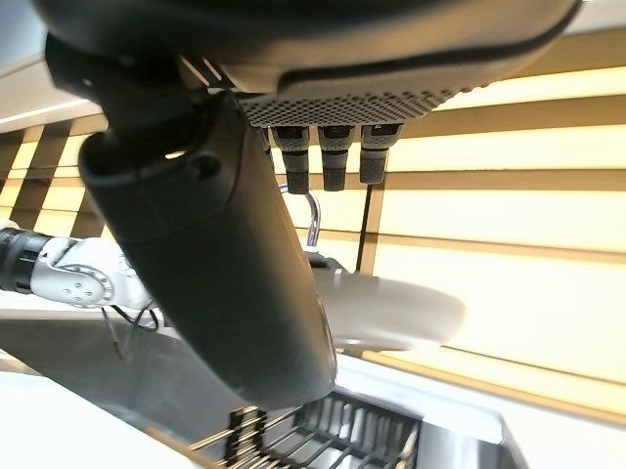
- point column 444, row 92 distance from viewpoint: 70 mm
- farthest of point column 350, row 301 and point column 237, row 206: point column 350, row 301
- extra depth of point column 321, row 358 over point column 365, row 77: 34 mm
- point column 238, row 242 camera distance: 64 mm
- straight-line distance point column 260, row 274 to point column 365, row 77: 49 mm
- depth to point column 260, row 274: 70 mm
